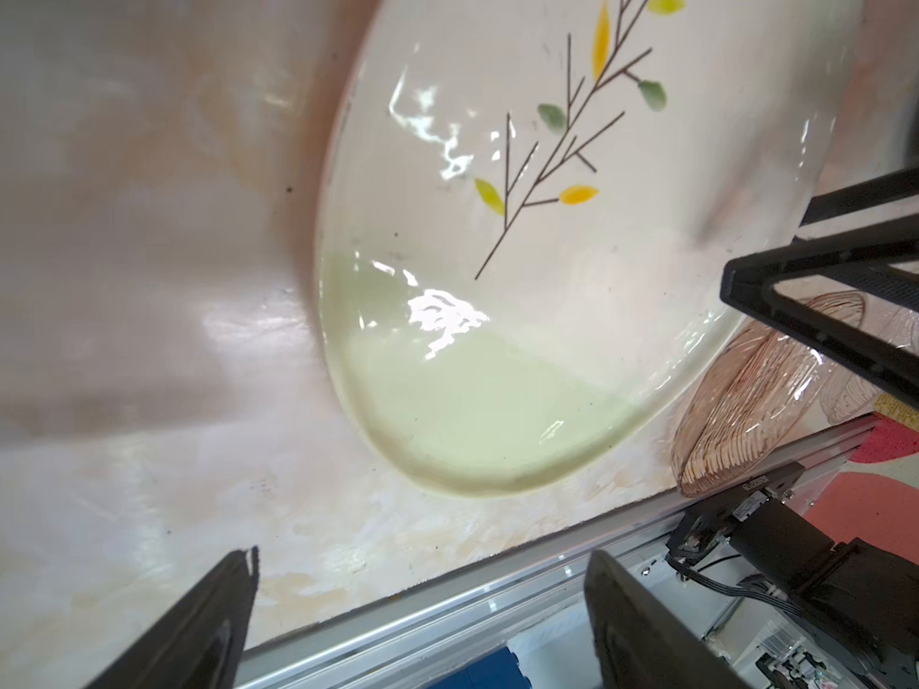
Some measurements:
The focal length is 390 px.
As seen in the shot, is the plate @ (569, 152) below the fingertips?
No.

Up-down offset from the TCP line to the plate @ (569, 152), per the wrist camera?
8.3 centimeters up.

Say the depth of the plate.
~12.1 centimeters.

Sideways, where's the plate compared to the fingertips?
4.6 centimeters to the right.

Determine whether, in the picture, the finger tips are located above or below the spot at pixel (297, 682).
Above.

